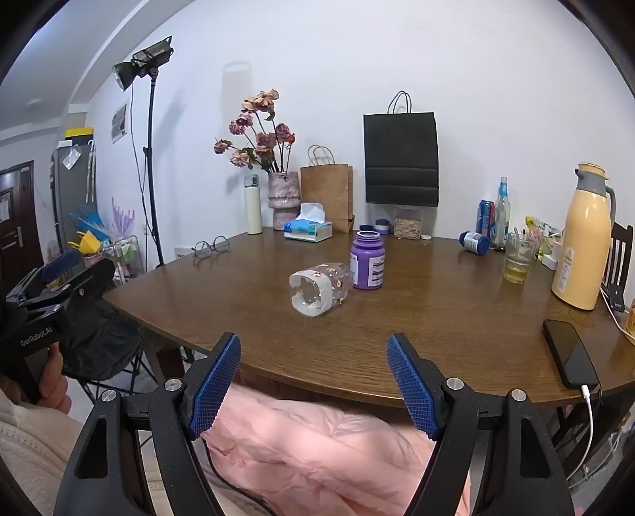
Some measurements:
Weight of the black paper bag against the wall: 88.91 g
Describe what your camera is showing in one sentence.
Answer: Two black grippers with blue pads reach toward a brown wooden table holding bottles, flowers, shopping bags and other household items, with a pale pink puffy fabric below its edge.
Distance of the point at (137, 403) from camera < 3 cm? Yes or no?
Answer: no
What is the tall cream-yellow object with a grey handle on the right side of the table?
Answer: It is a thermos-style jug.
distance camera the purple jar at (367, 260)
Answer: approximately 42.3 cm
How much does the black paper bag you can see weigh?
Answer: 88.91 g
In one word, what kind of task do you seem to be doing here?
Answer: Grasping
For this image, determine the depth of the point at (324, 131).
Answer: approximately 89.6 cm
